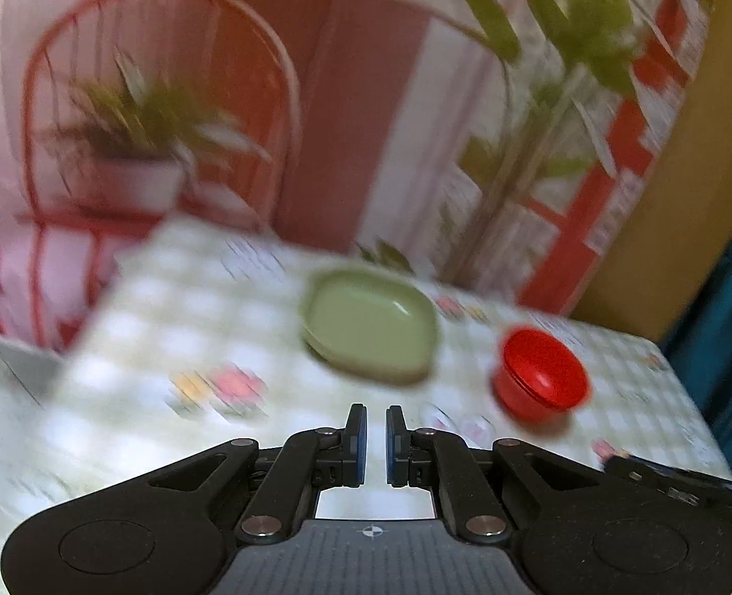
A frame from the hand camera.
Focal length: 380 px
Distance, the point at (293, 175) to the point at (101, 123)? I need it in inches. The distance is about 11.9 in.
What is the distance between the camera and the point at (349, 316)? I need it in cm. 43.0 cm.
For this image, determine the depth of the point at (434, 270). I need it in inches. That's 24.6 in.
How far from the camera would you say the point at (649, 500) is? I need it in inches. Looks like 2.0 in.
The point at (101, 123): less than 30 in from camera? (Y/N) Y
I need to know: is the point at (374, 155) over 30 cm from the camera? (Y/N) Y
